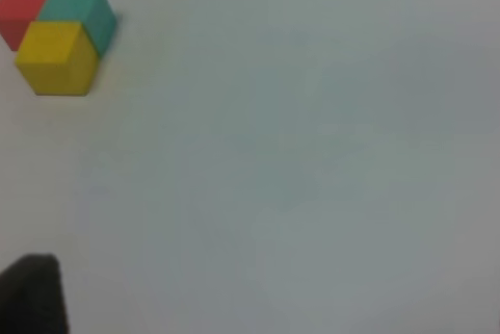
(1) Counting pixel rows from the top of the image, which of the yellow block near column 55, row 59 or the red block near column 21, row 2 has the lower row index?
Solution: The red block.
(2) If the image were mirrored left to right before planning, on which side, right or left, would the red block near column 21, row 2 appear?
Solution: Right.
(3) If this photo were flipped upside down, would the red block near column 21, row 2 appear below the yellow block near column 55, row 59?
Solution: Yes.
